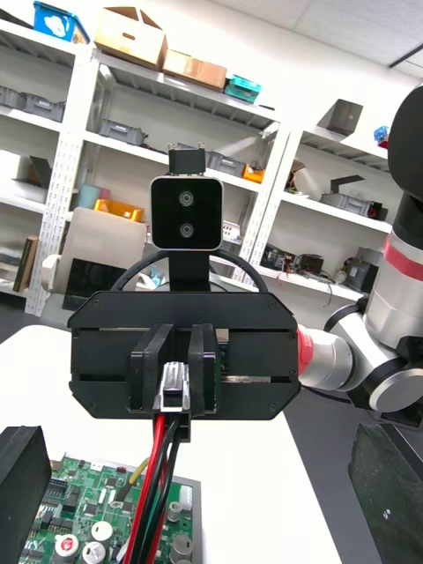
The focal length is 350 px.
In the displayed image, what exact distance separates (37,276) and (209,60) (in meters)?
1.974

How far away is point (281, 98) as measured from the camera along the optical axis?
99.00 inches

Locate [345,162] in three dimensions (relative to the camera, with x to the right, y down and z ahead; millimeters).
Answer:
(1083, -940, 2731)

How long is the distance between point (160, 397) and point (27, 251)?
265.4 cm

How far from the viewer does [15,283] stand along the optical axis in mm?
2487

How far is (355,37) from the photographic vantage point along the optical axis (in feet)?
7.682

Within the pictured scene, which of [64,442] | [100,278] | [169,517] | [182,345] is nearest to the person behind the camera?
[182,345]

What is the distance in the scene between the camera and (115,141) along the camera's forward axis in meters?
2.360

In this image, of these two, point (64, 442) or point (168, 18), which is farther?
point (168, 18)

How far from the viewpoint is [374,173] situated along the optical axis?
277.0 centimetres

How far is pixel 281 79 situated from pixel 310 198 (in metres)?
0.892

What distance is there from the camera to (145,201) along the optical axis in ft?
9.127

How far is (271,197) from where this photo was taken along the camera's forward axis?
7.930 feet

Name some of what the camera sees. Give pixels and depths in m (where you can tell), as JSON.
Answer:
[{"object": "wires", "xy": [157, 474]}, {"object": "board", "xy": [87, 520], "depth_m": 0.321}]

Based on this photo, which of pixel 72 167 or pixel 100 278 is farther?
pixel 72 167

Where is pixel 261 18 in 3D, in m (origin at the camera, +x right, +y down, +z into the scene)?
(0.369, -1.835, 2.392)

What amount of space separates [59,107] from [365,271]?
2.499 metres

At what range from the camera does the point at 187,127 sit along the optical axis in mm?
2651
